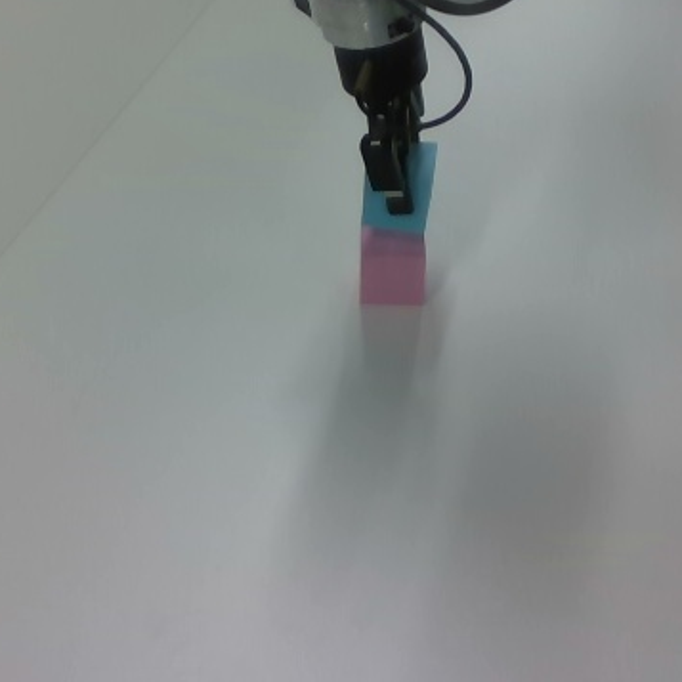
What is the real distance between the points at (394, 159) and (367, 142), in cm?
2.7
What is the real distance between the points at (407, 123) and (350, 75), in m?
0.069
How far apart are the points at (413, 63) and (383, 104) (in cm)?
4.2
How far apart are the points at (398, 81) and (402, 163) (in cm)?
8.2
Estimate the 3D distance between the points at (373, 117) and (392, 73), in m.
0.045
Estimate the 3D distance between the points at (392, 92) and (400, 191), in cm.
10.0
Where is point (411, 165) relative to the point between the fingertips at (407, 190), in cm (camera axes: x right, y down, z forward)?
0.6, -2.4, 1.7
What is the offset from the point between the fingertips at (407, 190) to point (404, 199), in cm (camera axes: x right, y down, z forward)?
-1.1, 1.0, -4.4
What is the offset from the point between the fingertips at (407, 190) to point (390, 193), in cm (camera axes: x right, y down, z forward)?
-2.3, 0.5, -4.5
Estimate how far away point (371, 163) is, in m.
0.983
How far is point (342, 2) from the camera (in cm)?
91.7
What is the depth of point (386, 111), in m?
0.978
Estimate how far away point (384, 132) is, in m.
0.978
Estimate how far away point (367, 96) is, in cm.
97.5
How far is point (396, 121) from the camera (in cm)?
98.8
